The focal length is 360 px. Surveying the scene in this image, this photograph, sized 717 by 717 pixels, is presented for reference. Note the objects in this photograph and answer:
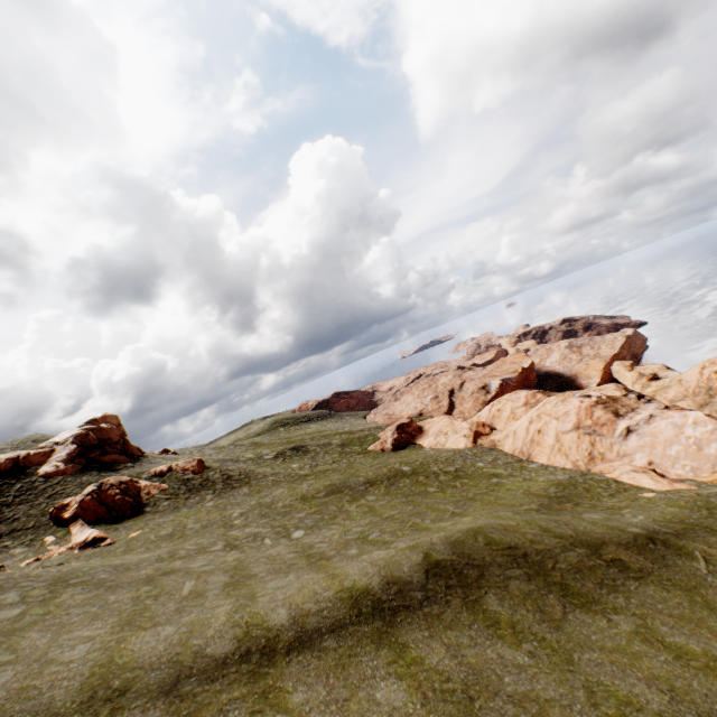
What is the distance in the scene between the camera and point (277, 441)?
63.8 metres

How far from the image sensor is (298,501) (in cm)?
3005

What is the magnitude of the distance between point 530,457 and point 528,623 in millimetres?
26538

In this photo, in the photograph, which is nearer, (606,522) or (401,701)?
(401,701)

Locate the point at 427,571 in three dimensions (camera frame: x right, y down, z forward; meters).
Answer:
(2.42, 7.48, 12.57)

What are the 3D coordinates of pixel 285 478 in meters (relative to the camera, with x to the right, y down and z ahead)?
(-7.71, 12.65, 37.66)

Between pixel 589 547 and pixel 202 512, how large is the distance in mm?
27915

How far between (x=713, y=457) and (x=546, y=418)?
11938 millimetres

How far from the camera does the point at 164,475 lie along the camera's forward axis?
3606 cm

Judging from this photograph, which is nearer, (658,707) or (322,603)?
(658,707)

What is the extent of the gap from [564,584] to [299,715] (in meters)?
9.57

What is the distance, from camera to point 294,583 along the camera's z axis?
12812 millimetres

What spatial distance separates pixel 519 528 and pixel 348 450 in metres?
36.1

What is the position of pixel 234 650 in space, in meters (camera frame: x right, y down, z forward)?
(-3.20, 7.54, 9.26)

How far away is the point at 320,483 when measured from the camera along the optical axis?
112ft

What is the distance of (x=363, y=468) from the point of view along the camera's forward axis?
38188mm

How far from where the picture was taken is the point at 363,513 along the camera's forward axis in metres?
25.7

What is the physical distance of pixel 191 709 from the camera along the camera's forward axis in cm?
753

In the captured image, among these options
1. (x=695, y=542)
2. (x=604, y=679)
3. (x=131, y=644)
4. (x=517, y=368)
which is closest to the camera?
(x=604, y=679)

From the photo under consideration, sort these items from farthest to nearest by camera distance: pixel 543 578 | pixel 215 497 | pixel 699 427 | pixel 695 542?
1. pixel 215 497
2. pixel 699 427
3. pixel 695 542
4. pixel 543 578

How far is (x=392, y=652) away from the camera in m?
9.27

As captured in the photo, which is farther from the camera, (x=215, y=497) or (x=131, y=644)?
(x=215, y=497)

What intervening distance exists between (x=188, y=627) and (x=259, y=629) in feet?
6.72
